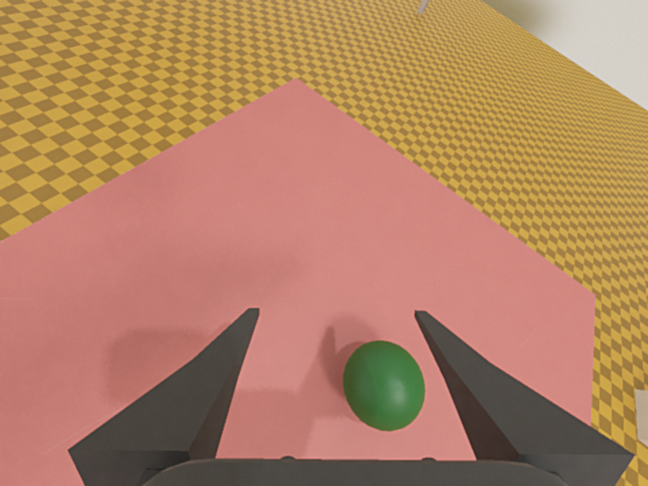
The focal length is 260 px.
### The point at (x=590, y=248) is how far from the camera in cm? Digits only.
154.7

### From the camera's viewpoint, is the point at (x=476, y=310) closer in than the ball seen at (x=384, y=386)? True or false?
false

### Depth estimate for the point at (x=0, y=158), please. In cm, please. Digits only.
88.5

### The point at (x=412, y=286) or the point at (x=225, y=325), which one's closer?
point at (x=225, y=325)

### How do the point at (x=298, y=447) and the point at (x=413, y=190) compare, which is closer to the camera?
point at (x=298, y=447)

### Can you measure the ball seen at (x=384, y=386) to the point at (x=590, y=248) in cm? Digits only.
204.0

